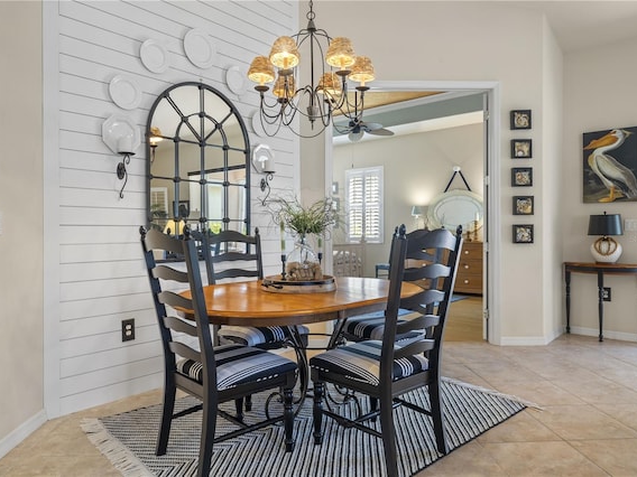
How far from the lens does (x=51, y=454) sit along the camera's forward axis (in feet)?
6.88

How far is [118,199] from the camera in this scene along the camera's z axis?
2.79 metres

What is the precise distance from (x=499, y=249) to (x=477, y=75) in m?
1.54

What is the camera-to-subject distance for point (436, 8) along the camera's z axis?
4050 millimetres

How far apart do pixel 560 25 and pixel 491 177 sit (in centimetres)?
149

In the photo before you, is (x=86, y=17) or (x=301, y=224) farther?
(x=86, y=17)

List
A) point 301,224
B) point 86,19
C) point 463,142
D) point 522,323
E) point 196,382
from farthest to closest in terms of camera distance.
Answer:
point 463,142
point 522,323
point 86,19
point 301,224
point 196,382

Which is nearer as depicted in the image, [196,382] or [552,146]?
[196,382]

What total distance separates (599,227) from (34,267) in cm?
445

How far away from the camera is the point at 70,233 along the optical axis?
2568mm

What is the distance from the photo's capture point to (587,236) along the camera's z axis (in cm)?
454

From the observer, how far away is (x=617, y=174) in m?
4.36

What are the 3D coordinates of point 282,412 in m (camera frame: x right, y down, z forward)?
(-0.20, 0.97, 2.57)

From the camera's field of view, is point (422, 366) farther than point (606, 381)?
No

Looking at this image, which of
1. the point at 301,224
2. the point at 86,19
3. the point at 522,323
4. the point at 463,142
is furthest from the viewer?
the point at 463,142

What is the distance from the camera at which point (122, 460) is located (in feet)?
6.62

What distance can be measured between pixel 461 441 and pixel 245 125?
2.58 m

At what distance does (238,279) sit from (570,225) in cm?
334

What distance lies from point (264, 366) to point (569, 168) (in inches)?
158

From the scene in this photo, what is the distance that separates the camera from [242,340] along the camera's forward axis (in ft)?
7.94

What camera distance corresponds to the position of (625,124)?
4.33 m

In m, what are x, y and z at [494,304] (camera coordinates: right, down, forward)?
(1.56, 0.58, 4.12)

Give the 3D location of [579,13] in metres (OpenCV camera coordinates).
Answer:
(2.21, -1.90, 3.93)
